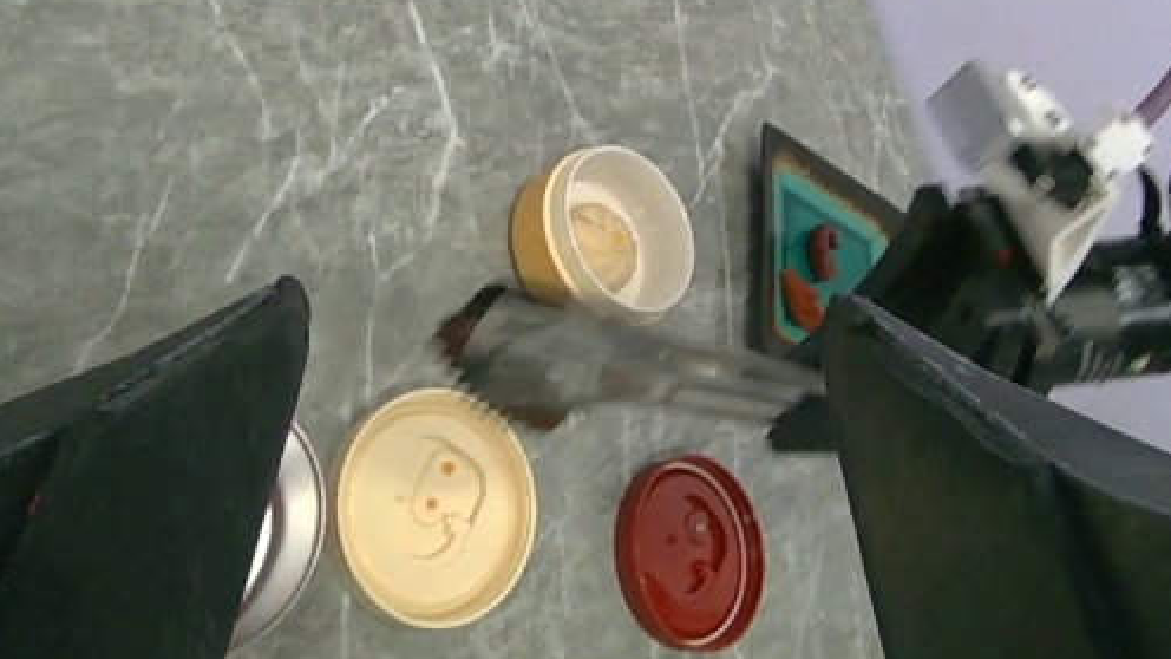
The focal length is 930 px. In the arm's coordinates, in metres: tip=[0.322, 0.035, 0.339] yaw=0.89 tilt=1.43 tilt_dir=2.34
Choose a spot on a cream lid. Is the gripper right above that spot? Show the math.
Cream lid: pixel (437, 501)
Where the gripper would land: (75, 538)
Offset right in the picture ≈ 0.165 m
Offset up in the picture ≈ 0.037 m
Picture right, in the arm's axes = (cos(yaw), sin(yaw)) = (cos(0.89), sin(0.89)) = (0.629, 0.777)
Picture up, in the arm's axes = (-sin(yaw), cos(yaw)) = (-0.777, 0.629)
Move = offset right × picture right + offset up × picture up = 0.165 × (0.629, 0.777) + 0.037 × (-0.777, 0.629) = (0.075, 0.151) m
New position = tip + move = (0.322, 0.035) + (0.075, 0.151) = (0.397, 0.186) m
Length of the move = √(0.075² + 0.151²) = 0.169 m
Lined up (within 0.02 m)? 0.169 ≥ 0.02, so no
